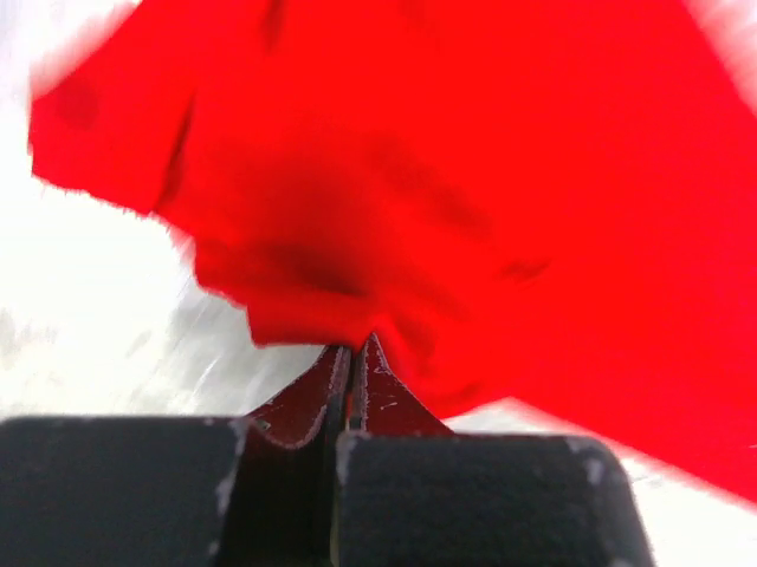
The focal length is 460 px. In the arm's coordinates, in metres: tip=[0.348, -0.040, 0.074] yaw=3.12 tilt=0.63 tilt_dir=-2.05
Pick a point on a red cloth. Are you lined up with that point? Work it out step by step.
Red cloth: at (505, 188)
Going straight down, the gripper lands at: (322, 283)
Error right in the image: about 0.085 m
Error up in the image: about 0.041 m
Image right, in the arm's axes = (cos(yaw), sin(yaw)) = (cos(3.12), sin(3.12)) = (-1.000, 0.022)
Image up, in the arm's axes = (-sin(yaw), cos(yaw)) = (-0.022, -1.000)
Move = error right * image right + error up * image up = 0.085 * (-1.000, 0.022) + 0.041 * (-0.022, -1.000) = (-0.086, -0.039) m
Target = tip + move = (0.348, -0.040) + (-0.086, -0.039) = (0.262, -0.079) m
Distance to move = sqrt((-0.086)^2 + (-0.039)^2) = 0.094 m
Lined up (within 0.02 m)? 0.094 >= 0.02, so no
